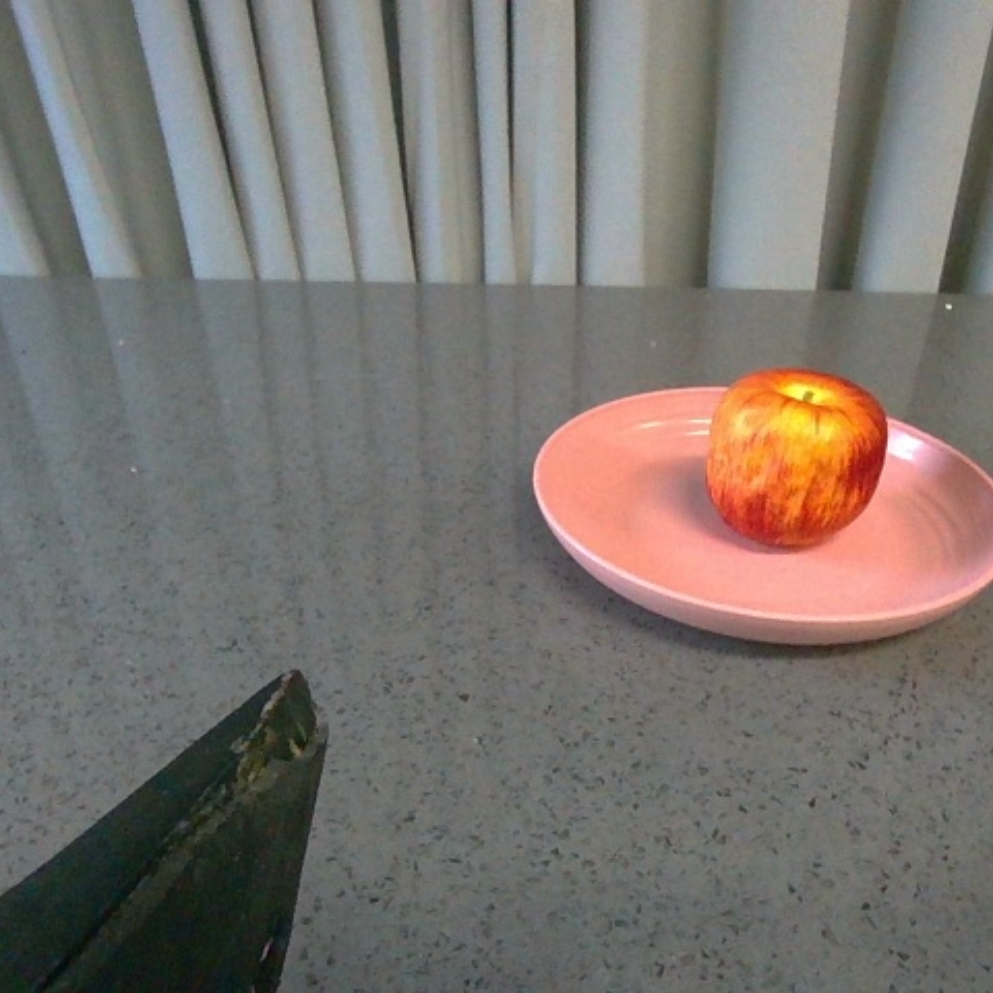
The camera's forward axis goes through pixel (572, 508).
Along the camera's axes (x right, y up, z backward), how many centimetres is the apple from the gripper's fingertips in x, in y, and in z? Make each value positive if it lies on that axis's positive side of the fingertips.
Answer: [7.2, 4.4, -19.8]
